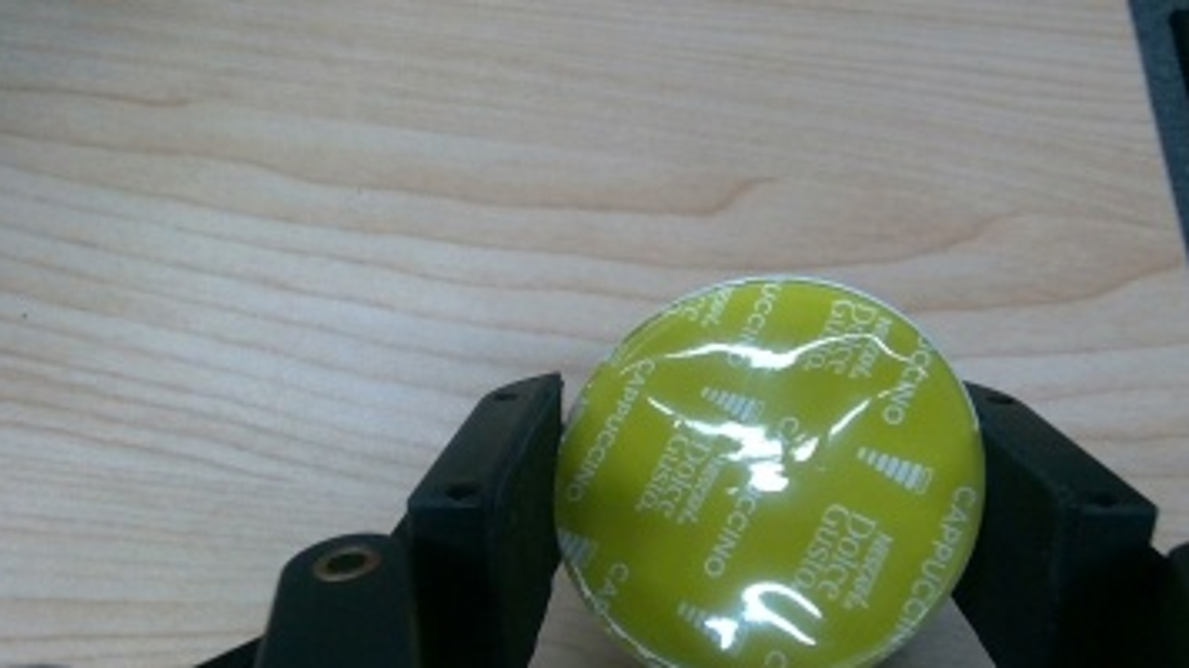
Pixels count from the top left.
**Question:** check: width of the round yellow-green foil-lidded coffee capsule < 1 inch?
**Answer:** no

**Question:** How far into the scene is the round yellow-green foil-lidded coffee capsule, counting from the camera? Answer in a sentence.
**Answer:** It's roughly 3.3 inches from the lens.

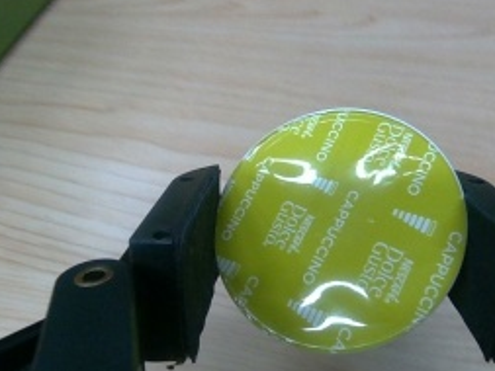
**Question:** How far into the scene is the round yellow-green foil-lidded coffee capsule, counting from the camera? Answer in a sentence.
**Answer:** It's roughly 3.4 inches from the lens.

